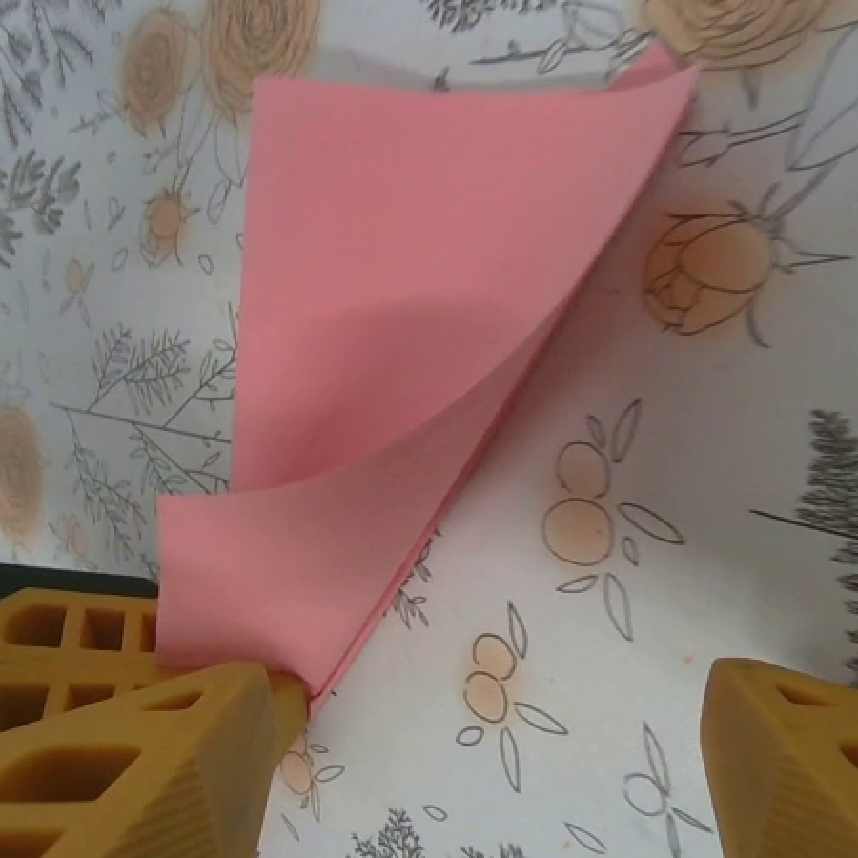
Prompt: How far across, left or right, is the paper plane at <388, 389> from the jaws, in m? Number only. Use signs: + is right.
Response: -0.019

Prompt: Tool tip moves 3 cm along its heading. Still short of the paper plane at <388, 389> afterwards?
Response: Yep

